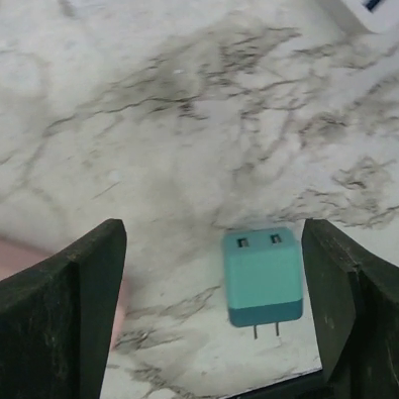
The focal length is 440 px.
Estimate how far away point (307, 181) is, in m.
0.24
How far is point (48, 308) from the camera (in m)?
0.09
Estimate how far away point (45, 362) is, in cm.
8.3
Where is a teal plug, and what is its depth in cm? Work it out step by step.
Pixel: (264, 276)
Opposite edges: (259, 229), (268, 323)
Apparent span = sqrt((268 - 259)^2 + (323 - 229)^2) = 94 px
Actual span ≈ 5.1 cm
Depth = focal length * actual span / apparent span = 440 * 5.1 / 94 = 23.9 cm
